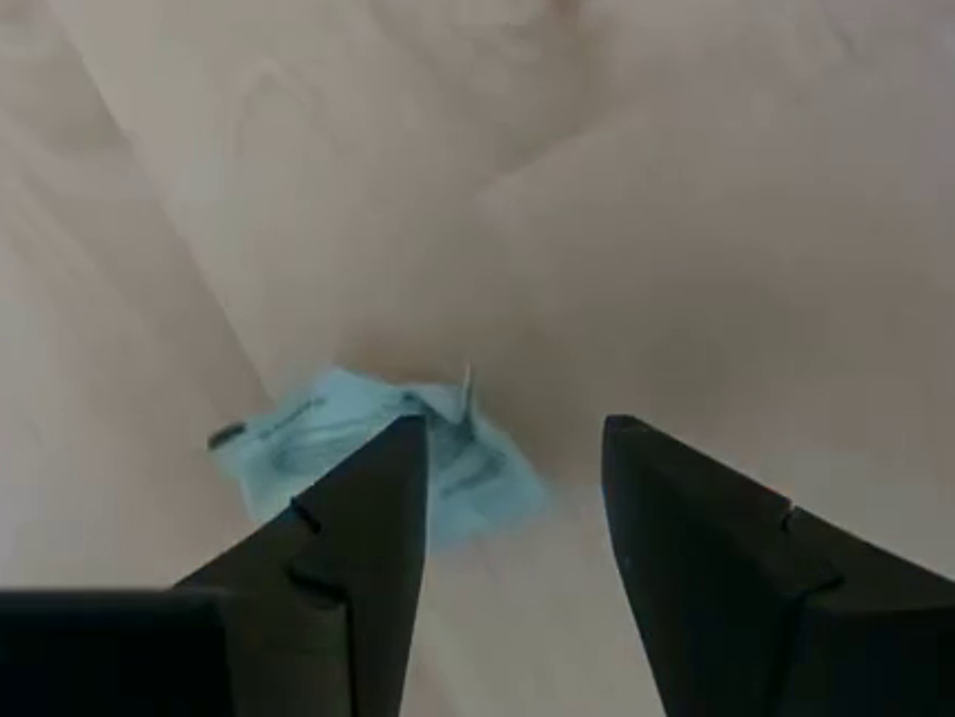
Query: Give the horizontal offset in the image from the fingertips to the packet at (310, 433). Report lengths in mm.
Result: 35 mm left
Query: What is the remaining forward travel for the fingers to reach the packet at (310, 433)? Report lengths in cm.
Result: 1.9 cm
